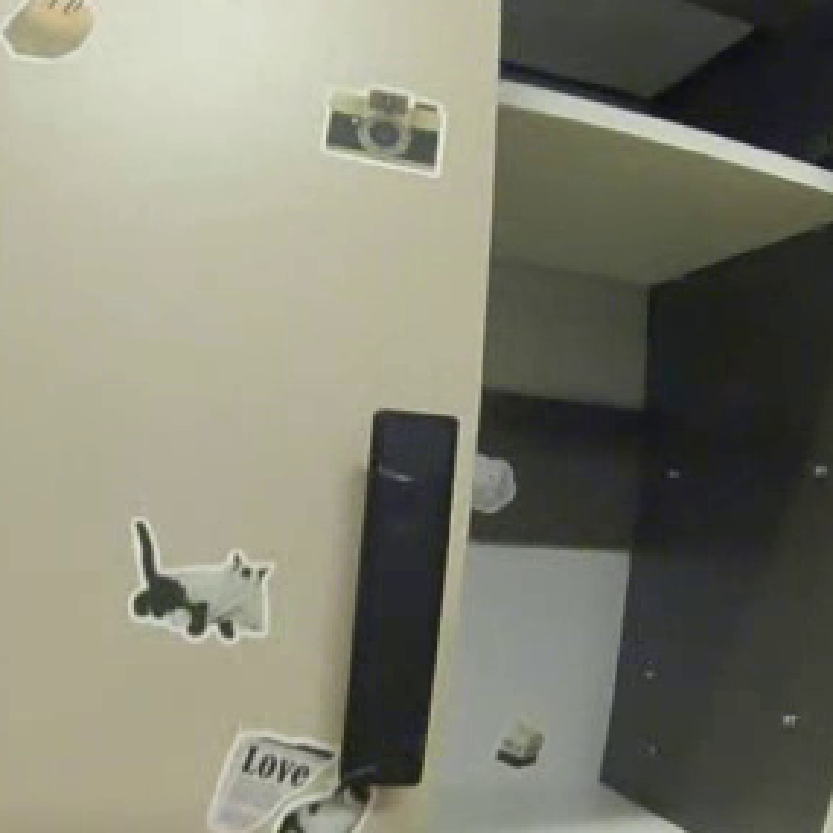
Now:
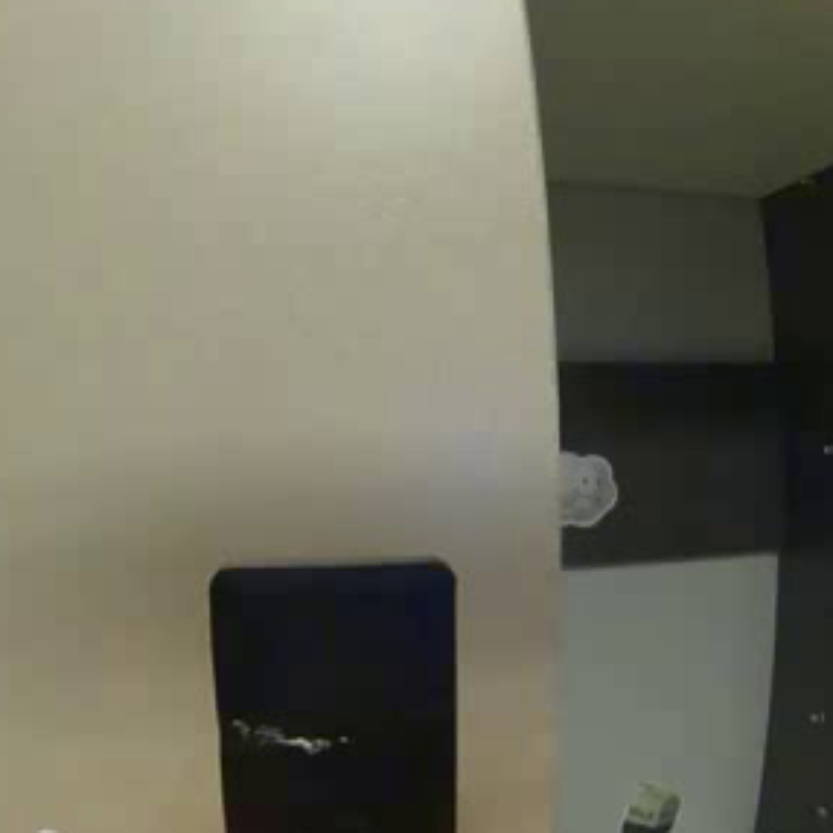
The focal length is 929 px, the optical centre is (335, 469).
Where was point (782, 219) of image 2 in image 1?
[660, 305]
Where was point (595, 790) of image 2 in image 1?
[477, 723]
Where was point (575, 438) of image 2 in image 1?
[491, 453]
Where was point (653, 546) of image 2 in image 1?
[540, 535]
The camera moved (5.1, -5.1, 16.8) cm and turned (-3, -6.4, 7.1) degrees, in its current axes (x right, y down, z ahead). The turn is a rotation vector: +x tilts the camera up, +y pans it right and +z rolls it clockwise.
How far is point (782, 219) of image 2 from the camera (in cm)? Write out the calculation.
Same point in image 1: (660, 305)
Lens distortion: too large to triangulate
Depth ≈ 47.7 cm
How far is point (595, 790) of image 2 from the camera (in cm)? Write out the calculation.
Same point in image 1: (477, 723)
Lens distortion: too large to triangulate
Depth ≈ 51.3 cm
